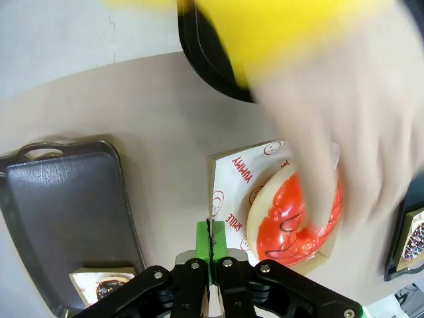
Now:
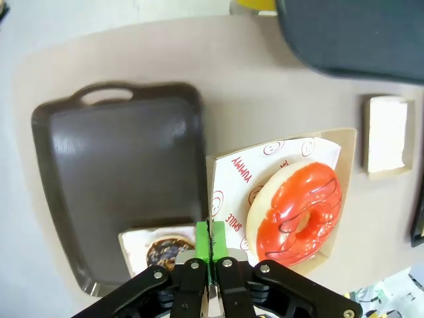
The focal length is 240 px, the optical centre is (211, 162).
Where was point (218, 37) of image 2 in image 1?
[136, 84]
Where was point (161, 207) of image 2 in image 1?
[104, 250]
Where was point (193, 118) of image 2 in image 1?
[118, 172]
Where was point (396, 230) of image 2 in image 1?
[366, 265]
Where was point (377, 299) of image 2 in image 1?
out of view
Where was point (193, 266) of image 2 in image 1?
on the gripper
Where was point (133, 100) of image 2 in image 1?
[64, 155]
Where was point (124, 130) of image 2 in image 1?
[63, 182]
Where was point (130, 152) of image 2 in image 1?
[70, 202]
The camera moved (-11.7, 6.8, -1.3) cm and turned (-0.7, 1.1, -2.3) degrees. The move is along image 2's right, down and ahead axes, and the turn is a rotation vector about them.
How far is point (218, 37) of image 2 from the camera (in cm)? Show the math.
Same point in image 1: (136, 84)
Lens distortion: too large to triangulate
Depth ≈ 32.4 cm
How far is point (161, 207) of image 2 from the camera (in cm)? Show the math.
Same point in image 1: (104, 250)
Lens distortion: too large to triangulate
Depth ≈ 37.8 cm
